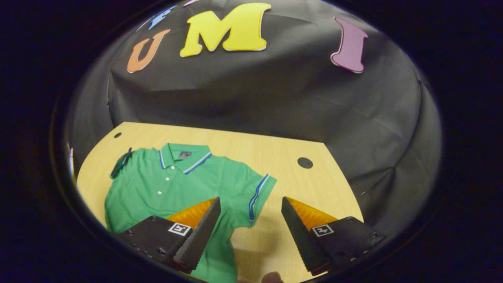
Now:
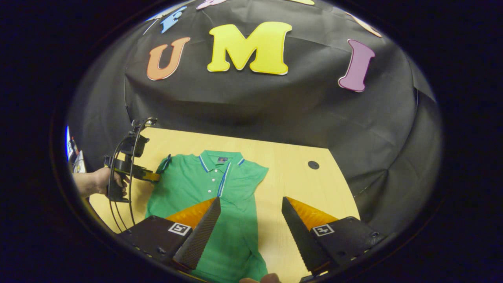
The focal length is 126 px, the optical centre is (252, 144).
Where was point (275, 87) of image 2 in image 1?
[252, 66]
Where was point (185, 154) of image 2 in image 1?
[147, 147]
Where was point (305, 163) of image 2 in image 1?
[294, 160]
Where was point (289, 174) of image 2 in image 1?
[271, 175]
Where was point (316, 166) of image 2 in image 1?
[308, 164]
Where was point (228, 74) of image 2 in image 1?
[201, 57]
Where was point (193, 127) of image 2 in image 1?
[166, 120]
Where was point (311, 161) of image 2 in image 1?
[302, 158]
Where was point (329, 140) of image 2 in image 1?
[325, 133]
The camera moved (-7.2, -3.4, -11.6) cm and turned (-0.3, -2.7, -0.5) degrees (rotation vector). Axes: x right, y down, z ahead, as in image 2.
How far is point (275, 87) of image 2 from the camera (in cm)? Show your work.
In image 1: (252, 66)
Lens distortion: too large to triangulate
Depth by eye ≈ 44.7 cm
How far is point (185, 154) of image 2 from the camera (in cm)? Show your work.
In image 1: (147, 147)
Lens distortion: too large to triangulate
Depth by eye ≈ 45.7 cm
